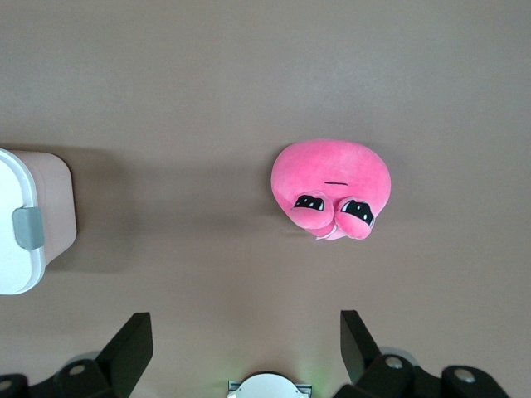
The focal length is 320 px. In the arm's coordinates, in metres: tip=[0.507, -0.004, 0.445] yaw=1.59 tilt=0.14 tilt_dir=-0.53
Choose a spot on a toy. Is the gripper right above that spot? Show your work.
Toy: at (332, 185)
Spot straight below the gripper: (274, 185)
Error right in the image ≈ 0.085 m
Error up in the image ≈ 0.009 m
Image right, in the arm's axes = (cos(yaw), sin(yaw)) = (cos(1.59), sin(1.59)) = (-0.019, 1.000)
Image up, in the arm's axes = (-sin(yaw), cos(yaw)) = (-1.000, -0.019)
Move = error right · image right + error up · image up = 0.085 · (-0.019, 1.000) + 0.009 · (-1.000, -0.019) = (-0.011, 0.085) m
Goal = tip + move = (0.507, -0.004) + (-0.011, 0.085) = (0.496, 0.081) m
Distance to move = √((-0.011)² + 0.085²) = 0.086 m
Lined up (within 0.02 m)? 0.086 ≥ 0.02, so no
